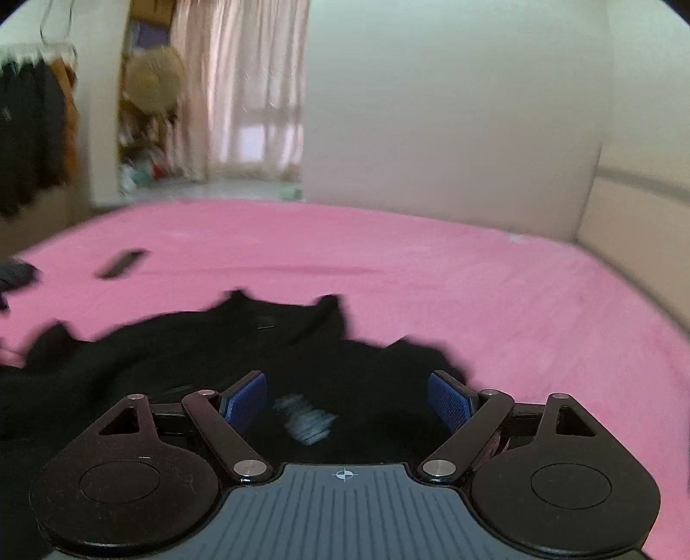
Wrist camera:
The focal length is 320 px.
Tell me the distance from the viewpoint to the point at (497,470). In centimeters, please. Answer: 5.2 cm.
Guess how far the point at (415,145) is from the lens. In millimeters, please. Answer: 1196 mm.
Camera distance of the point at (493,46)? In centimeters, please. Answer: 89.1 cm.
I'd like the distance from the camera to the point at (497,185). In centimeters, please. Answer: 119.8 cm.
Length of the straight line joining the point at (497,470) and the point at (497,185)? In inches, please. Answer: 55.8 in.
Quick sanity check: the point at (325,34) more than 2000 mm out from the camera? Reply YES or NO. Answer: NO.
